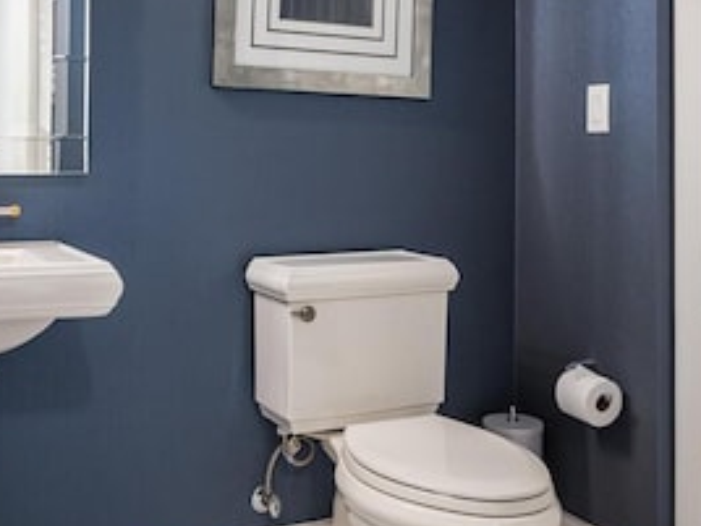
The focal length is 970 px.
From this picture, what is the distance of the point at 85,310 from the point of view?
1.81m

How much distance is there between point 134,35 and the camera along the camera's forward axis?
2.26 metres

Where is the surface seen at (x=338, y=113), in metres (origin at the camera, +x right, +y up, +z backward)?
(-0.03, 0.40, -2.55)

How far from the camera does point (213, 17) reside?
7.67 ft

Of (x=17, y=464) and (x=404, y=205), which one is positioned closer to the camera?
(x=17, y=464)

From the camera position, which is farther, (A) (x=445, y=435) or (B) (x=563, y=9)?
(B) (x=563, y=9)

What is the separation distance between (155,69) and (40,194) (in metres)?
0.41

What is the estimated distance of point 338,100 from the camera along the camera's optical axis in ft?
8.34

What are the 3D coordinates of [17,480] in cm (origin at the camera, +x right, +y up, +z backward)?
(-76, -49, -225)

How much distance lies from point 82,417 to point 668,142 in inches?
60.2

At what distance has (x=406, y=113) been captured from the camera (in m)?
2.64

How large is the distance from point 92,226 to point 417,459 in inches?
36.0

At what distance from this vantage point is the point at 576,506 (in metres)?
2.66

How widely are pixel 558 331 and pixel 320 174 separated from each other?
0.77 m

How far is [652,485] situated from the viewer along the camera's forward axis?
2.43 m

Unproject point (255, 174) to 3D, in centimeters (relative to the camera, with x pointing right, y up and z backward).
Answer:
(-24, 23, -245)

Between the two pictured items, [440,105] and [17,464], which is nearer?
[17,464]

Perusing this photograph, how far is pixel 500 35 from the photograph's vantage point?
275 cm

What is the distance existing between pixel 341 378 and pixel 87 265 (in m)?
0.74

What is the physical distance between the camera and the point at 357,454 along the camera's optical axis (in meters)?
2.05

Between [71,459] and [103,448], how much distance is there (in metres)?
0.08
